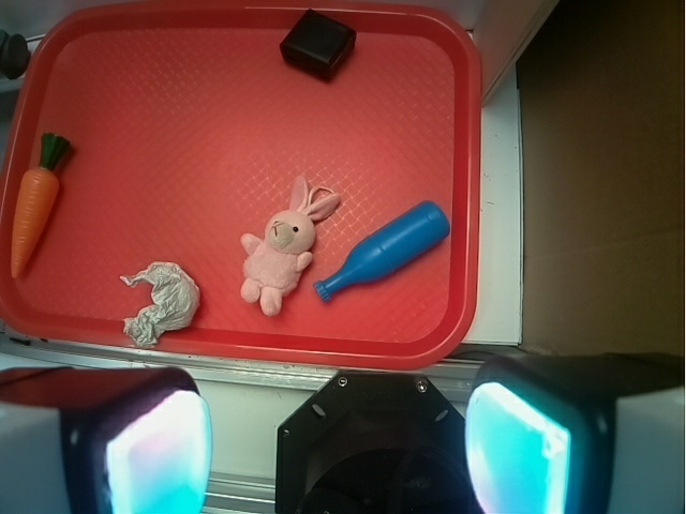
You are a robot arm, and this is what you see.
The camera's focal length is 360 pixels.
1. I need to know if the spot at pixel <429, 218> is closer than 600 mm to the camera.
Yes.
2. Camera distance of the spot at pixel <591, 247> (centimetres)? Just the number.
21.7
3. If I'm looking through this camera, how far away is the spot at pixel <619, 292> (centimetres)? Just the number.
19.4
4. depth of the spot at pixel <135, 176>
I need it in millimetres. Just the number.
302
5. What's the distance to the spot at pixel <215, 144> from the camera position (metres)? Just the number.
0.302
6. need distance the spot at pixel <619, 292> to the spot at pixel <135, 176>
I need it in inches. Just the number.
14.4
